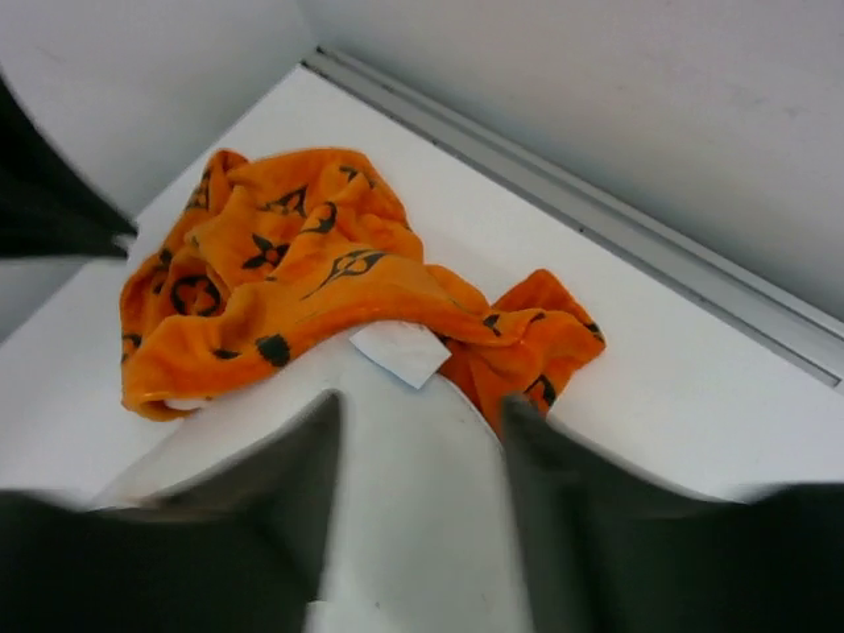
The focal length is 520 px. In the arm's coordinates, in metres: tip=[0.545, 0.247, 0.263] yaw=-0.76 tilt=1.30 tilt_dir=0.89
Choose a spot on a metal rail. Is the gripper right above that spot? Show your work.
Metal rail: pixel (633, 238)
Spot straight below the gripper: (526, 505)
Offset right in the image ~ 0.115 m
Offset up in the image ~ 0.225 m
Image right, in the arm's axes = (cos(yaw), sin(yaw)) = (cos(-0.76), sin(-0.76)) = (0.725, -0.689)
Image up, in the arm's axes = (-sin(yaw), cos(yaw)) = (0.689, 0.725)
Move = offset right * image right + offset up * image up = 0.115 * (0.725, -0.689) + 0.225 * (0.689, 0.725) = (0.238, 0.084) m
Goal = tip + move = (0.545, 0.247) + (0.238, 0.084) = (0.783, 0.331) m
Distance to move = sqrt(0.238**2 + 0.084**2) = 0.252 m
Lined up (within 0.02 m)? 0.252 >= 0.02, so no
